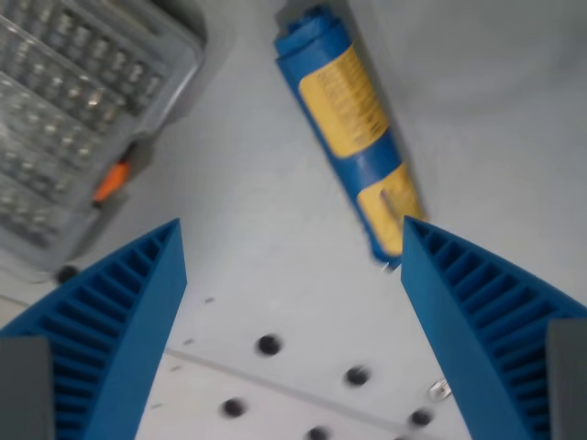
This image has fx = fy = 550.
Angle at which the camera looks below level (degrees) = 65
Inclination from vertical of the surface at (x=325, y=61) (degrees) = 85
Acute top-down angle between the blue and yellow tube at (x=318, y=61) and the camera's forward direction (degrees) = 22
